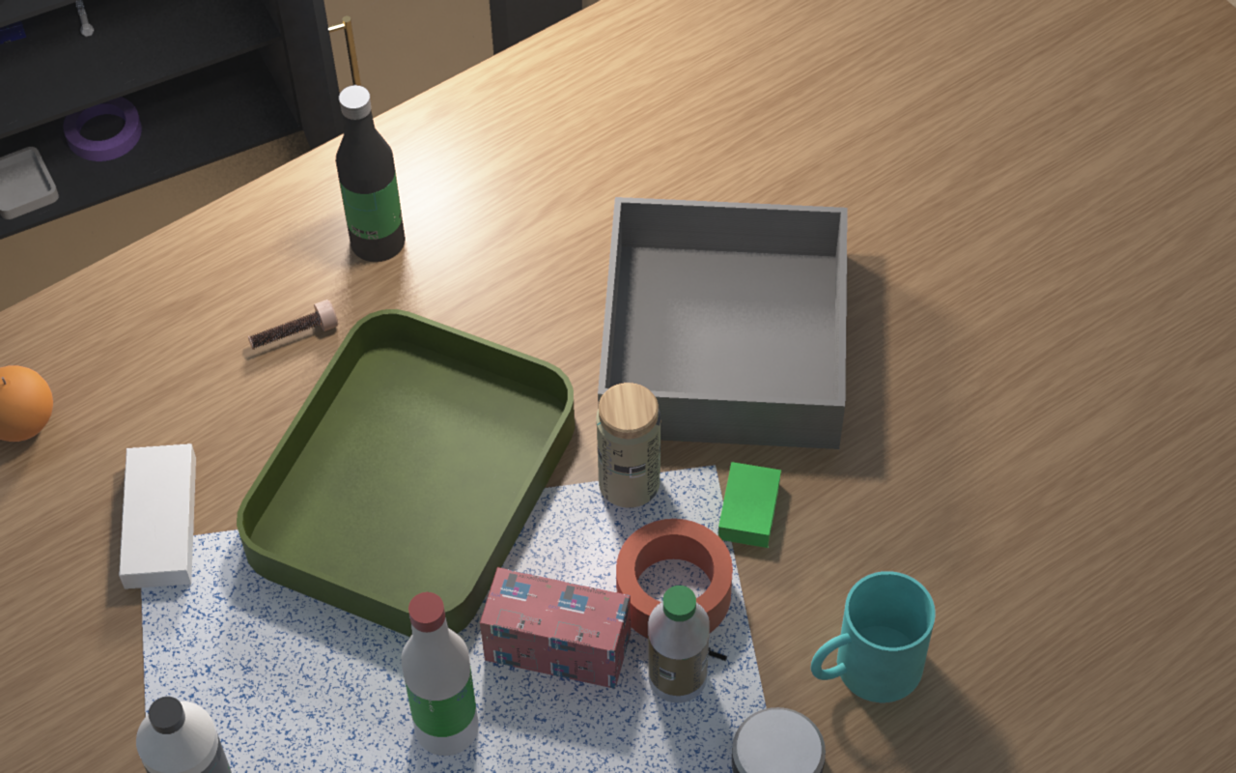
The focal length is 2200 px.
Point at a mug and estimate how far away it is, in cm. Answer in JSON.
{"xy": [884, 623], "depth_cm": 210.5}
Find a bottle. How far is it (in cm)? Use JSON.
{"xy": [180, 739], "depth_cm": 190.3}
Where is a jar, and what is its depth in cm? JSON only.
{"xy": [629, 444], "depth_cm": 209.0}
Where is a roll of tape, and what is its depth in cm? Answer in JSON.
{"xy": [674, 546], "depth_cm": 213.7}
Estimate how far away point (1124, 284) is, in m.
2.343
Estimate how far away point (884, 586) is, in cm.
204.7
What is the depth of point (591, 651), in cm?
202.7
